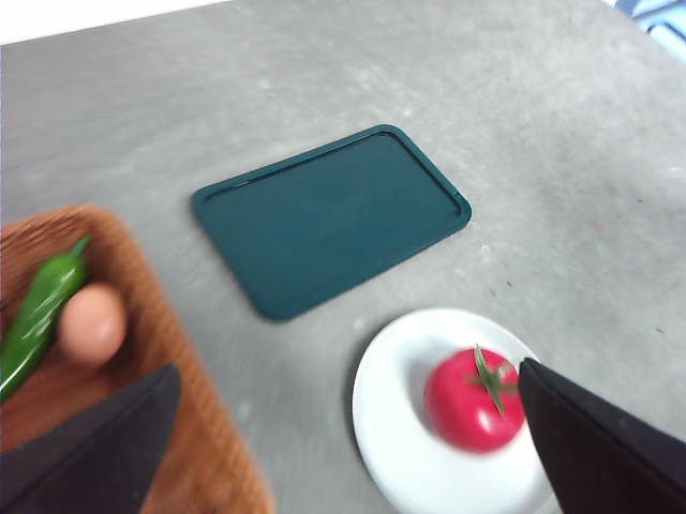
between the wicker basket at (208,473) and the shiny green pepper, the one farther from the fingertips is the shiny green pepper.
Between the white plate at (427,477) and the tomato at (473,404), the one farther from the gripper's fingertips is the white plate.
